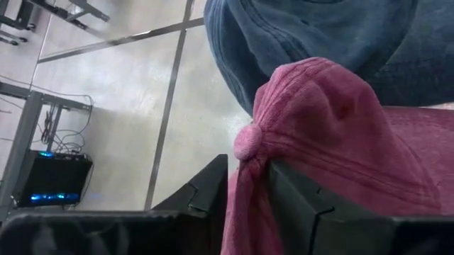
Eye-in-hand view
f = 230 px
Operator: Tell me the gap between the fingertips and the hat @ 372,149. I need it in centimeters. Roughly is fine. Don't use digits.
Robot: Seven centimetres.
